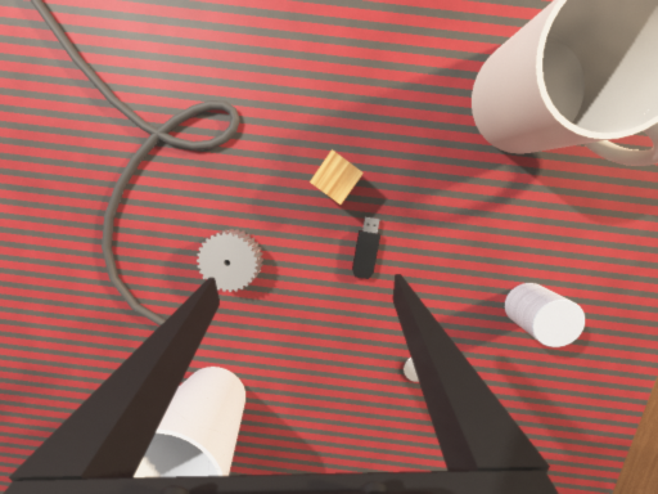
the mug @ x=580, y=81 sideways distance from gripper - 7.8 in to the right
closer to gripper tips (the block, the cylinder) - the block
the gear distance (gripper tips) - 5.3 in
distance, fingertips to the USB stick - 5.0 in
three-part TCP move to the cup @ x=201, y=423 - 3.1 in to the left, 5.2 in down, 1.1 in forward
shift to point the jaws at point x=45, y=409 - 10.7 in to the left, 8.1 in down
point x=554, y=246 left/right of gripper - right
